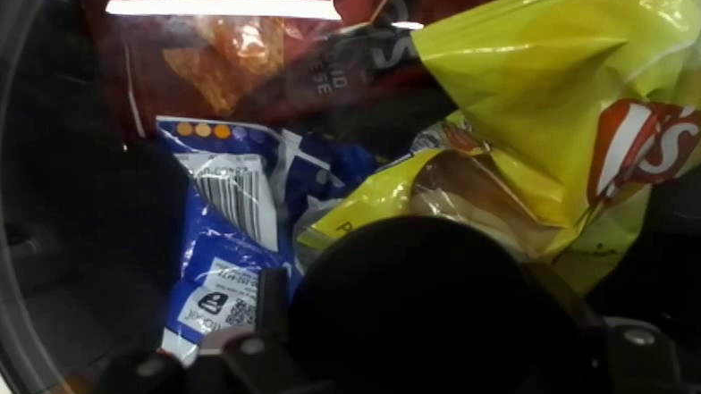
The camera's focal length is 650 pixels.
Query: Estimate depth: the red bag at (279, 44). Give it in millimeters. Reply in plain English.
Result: Close to 230 millimeters.
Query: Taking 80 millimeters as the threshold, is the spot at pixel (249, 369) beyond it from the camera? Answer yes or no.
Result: yes
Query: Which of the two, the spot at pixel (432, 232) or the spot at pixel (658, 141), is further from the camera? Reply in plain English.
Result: the spot at pixel (658, 141)
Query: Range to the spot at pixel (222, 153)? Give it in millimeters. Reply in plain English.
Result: I'd say 234 millimeters.
